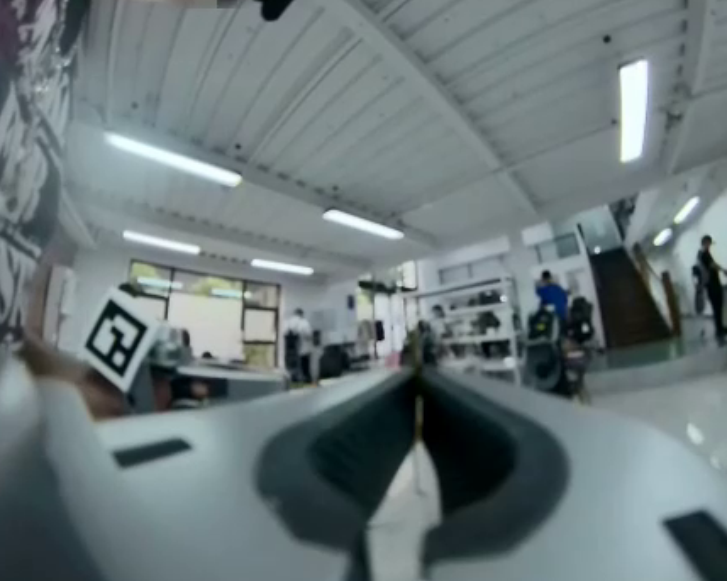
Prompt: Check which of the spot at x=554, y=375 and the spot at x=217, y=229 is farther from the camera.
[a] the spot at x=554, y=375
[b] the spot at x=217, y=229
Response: b

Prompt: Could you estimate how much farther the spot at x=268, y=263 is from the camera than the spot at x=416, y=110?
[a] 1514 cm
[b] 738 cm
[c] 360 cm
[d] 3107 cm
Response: c

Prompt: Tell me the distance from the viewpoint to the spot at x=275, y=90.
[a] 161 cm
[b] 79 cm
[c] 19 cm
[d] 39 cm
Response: a

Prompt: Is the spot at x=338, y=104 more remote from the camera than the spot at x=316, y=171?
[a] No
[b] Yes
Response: a

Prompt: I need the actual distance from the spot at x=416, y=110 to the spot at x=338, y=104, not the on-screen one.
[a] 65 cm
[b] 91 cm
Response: a

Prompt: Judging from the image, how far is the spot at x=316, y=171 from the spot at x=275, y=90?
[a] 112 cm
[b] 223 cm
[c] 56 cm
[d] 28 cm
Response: a

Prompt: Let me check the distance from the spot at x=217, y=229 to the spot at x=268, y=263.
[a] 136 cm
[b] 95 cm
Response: a

